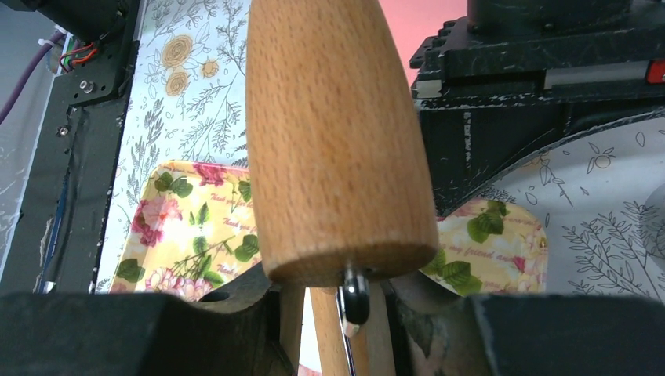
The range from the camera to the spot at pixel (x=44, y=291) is 31.1cm.
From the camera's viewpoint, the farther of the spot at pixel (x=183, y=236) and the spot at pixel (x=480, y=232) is the spot at pixel (x=183, y=236).
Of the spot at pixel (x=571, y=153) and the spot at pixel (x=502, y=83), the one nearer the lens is the spot at pixel (x=502, y=83).
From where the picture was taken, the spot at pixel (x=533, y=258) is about 18.9cm away.
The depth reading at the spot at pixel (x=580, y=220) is 19.1cm.
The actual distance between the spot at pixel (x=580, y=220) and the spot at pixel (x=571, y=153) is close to 4.1cm.
